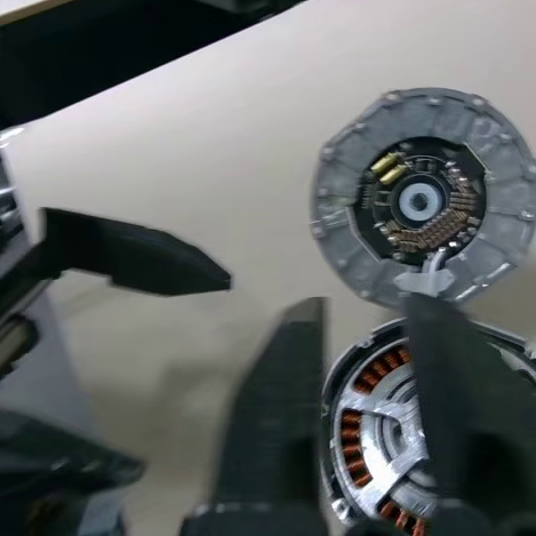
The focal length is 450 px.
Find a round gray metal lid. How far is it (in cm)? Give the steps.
Position in the image: (425, 193)
Opposite edges: (357, 118), (493, 281)
Size in pixels = sqrt((493 - 357)**2 + (281 - 118)**2) = 212 px
Real size ~ 7.2 cm
Distance = focal length * real size / size in pixels = 450 * 7.2 / 212 = 15.3 cm
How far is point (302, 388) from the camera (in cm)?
7.0
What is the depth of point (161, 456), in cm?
19.8
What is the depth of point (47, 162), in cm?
40.9
